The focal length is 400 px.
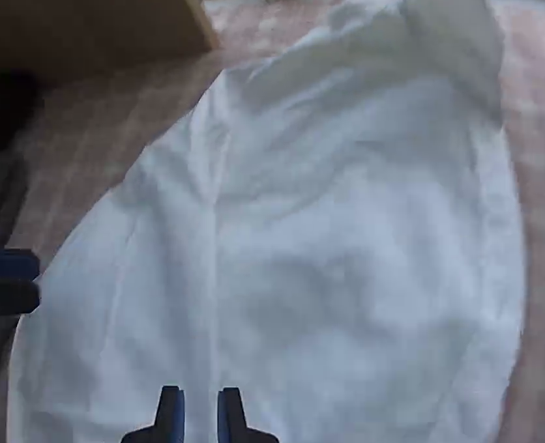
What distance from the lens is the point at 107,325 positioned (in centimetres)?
18.5

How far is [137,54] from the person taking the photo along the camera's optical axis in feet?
1.202

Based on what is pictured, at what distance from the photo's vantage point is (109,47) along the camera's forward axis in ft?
1.177

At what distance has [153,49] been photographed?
14.06 inches

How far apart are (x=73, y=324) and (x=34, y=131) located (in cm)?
33.6

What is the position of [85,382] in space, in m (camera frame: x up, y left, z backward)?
(-0.078, 0.091, -0.170)

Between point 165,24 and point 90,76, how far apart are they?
0.434 feet

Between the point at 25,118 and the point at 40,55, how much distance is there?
0.086m

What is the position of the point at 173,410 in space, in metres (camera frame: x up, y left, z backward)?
(-0.051, 0.026, -0.099)

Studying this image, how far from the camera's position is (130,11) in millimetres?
315

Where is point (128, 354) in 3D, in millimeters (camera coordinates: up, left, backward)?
(-64, 70, -179)

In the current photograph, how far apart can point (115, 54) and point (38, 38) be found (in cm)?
9.3

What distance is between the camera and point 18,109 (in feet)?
1.322

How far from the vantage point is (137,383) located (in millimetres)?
171

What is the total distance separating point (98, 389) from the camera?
0.168m

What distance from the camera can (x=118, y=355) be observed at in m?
0.178
